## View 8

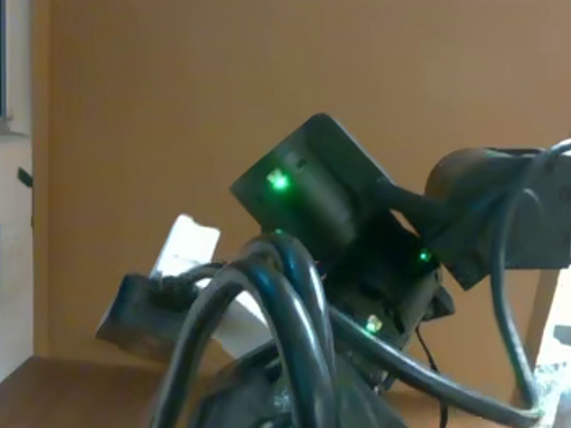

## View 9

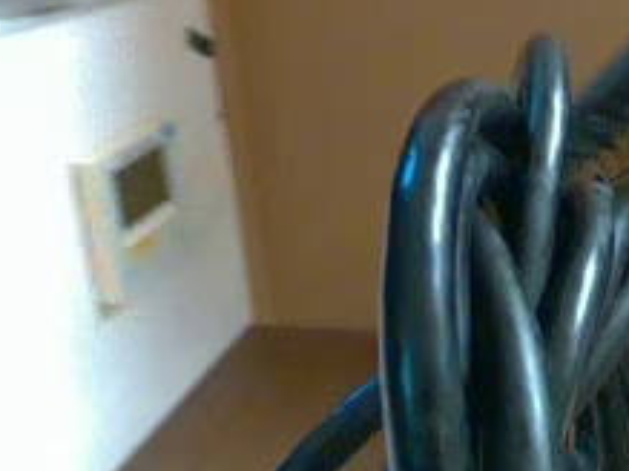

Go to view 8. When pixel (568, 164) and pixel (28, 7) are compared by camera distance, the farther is pixel (28, 7).
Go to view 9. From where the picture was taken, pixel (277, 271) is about 1018 mm away.
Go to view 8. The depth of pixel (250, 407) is 211 mm.
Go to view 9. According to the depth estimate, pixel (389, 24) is 861 mm from the camera.
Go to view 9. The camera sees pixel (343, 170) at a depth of 940 mm.
